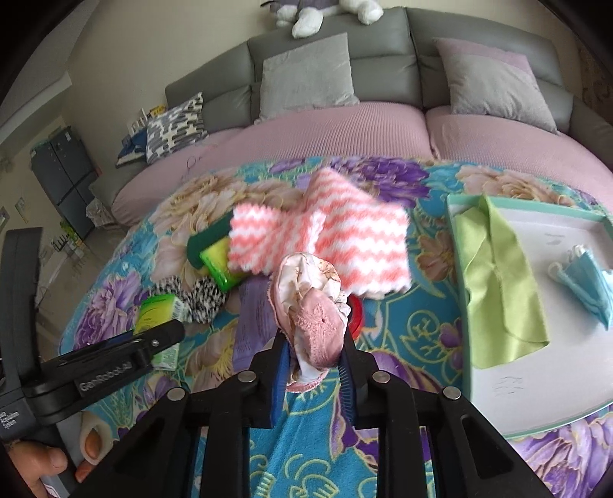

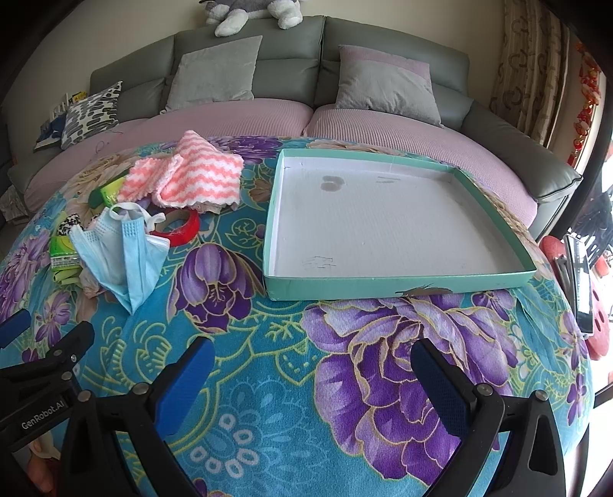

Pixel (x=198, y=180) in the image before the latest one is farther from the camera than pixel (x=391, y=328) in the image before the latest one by 12.8 inches.
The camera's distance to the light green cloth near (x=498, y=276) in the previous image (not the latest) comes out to 6.2 inches.
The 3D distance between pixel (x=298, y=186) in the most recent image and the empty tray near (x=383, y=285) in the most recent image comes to 7.1 inches.
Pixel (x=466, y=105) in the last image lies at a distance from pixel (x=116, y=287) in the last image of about 55.0 inches.
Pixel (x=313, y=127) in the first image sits 21.5 inches from the camera.
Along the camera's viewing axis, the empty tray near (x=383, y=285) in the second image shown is 6.7 inches out.
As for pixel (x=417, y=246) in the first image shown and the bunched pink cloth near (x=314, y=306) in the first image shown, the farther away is pixel (x=417, y=246) in the first image shown.
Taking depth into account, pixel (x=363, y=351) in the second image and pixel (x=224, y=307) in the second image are 4.4 inches apart.
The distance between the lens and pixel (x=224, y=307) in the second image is 6.9 inches.
